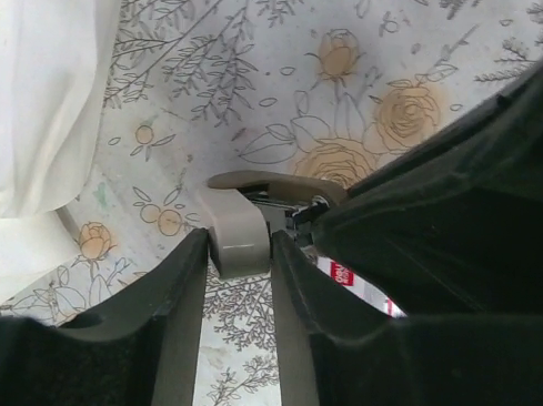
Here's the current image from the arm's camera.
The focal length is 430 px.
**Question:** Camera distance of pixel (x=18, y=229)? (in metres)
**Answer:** The depth is 0.175 metres.

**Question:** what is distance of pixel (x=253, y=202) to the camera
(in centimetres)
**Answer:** Roughly 16.5 centimetres from the viewpoint.

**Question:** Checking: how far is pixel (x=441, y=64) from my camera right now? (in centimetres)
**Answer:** 17.8 centimetres.

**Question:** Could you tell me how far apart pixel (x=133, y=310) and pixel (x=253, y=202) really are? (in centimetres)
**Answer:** 8.8 centimetres or so.

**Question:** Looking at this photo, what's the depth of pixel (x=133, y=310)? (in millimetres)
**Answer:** Somewhere near 81 millimetres.

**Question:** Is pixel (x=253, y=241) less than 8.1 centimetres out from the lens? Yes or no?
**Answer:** No.

